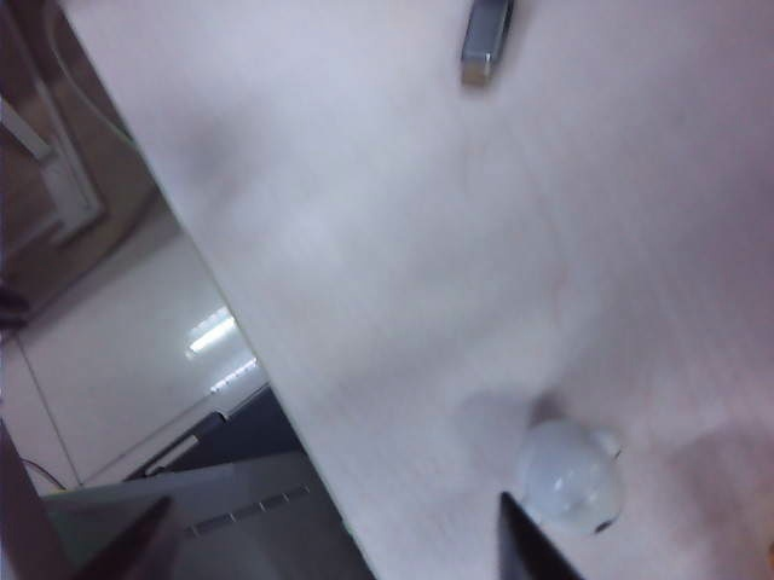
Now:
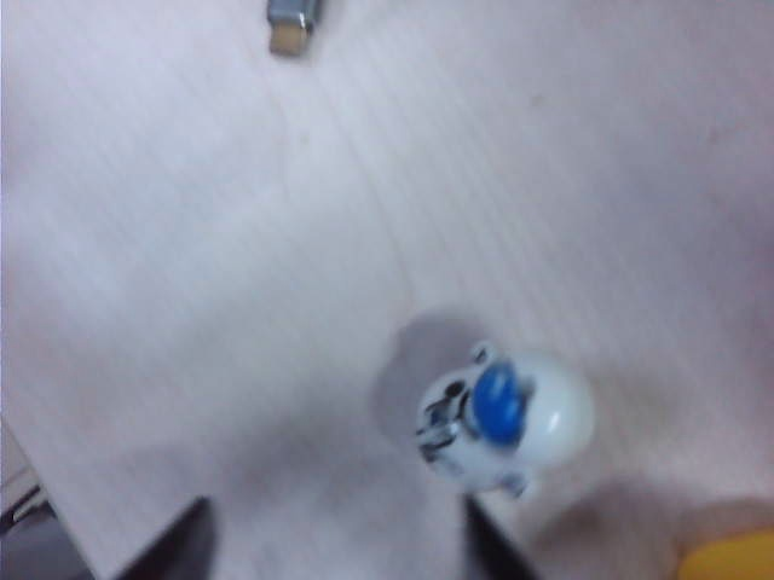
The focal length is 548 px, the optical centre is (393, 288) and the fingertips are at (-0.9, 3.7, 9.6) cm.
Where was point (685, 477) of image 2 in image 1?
out of view
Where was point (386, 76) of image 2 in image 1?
[553, 101]
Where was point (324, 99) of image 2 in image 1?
[502, 119]
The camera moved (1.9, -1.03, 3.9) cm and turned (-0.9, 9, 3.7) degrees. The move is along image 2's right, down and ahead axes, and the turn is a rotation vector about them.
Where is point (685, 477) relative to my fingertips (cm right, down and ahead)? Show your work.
In image 1: out of view, so can't triangulate
Depth ≈ 11.4 cm
Right of the camera = (x - centre x) * depth / focal length = (685 - 393) * 11.4 / 548 = 6.1 cm
Down from the camera = (y - centre y) * depth / focal length = (477 - 288) * 11.4 / 548 = 3.9 cm
From the fingertips = (right, down, depth) - fingertips = (6.1, 3.9, 11.4) - (-0.9, 3.7, 9.6) = (7.0, 0.2, 1.8) cm
Would closing now pinch that exact spot? no
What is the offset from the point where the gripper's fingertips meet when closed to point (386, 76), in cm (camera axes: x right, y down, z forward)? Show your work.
In image 1: (553, 101)
Lens distortion: small
Without the rotation = (553, 101) rotated by (0.9, -9, -3.7) degrees = (451, 90)
Shift in x = 451 - 386 = 65 px
Pixels from centre = 451 - 393 = 58 px
Depth = (focal length * move right - pixels from centre * move ahead) / shift = (548 * 1.9 - 58 * 3.9) / 65 = (1041.2 - 226.2) / 65 = 815 / 65 = 12.5 cm
Right of the camera = (x - centre x) * depth / focal length = (386 - 393) * 12.5 / 548 = -0.2 cm
Down from the camera = (y - centre y) * depth / focal length = (76 - 288) * 12.5 / 548 = -4.8 cm
From the fingertips = (right, down, depth) - fingertips = (-0.2, -4.8, 12.5) - (-0.9, 3.7, 9.6) = (0.7, -8.5, 2.9) cm
Would closing now pinch that exact spot? no
